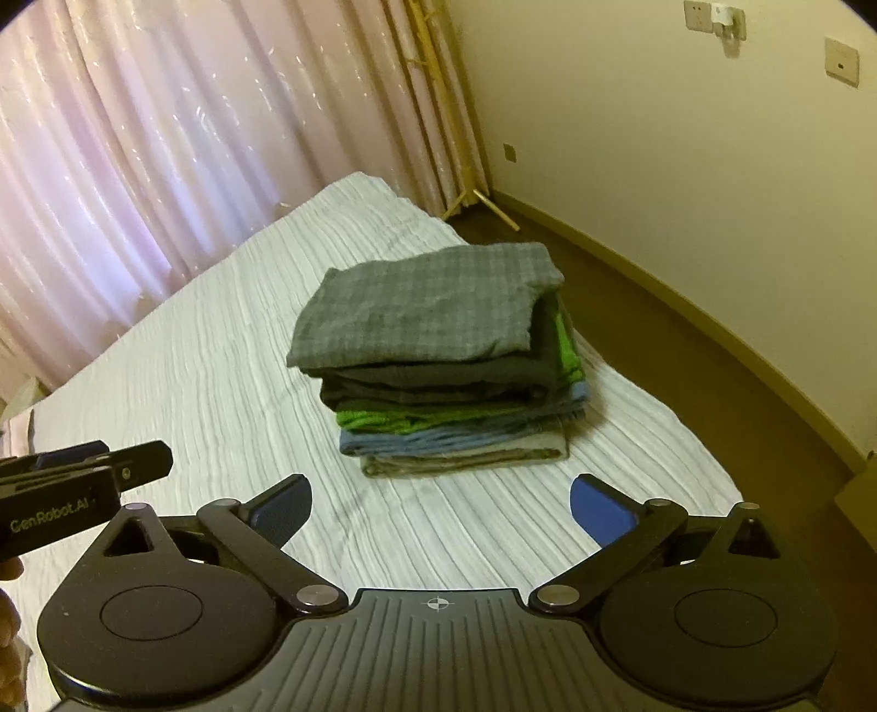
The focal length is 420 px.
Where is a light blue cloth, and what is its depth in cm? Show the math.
Position in the image: (473, 434)
Endpoints: (341, 452), (585, 403)
Apparent span = sqrt((585 - 341)^2 + (452 - 403)^2) = 249 px
Actual span: about 30.3 cm
Distance from the camera = focal length * actual span / apparent span = 420 * 30.3 / 249 = 51.1 cm
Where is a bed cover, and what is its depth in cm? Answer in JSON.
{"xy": [199, 379], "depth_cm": 81.2}
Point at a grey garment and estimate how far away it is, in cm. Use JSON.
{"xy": [461, 302], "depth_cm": 44.1}
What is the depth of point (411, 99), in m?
1.38
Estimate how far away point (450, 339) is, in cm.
41.4
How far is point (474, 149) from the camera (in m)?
1.62
